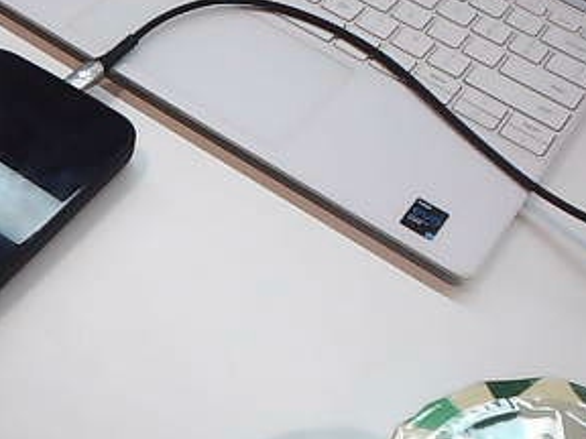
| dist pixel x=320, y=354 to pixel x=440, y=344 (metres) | 0.05 |
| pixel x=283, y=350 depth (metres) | 0.33 |
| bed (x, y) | can't see any bed |
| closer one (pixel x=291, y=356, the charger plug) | pixel x=291, y=356 |
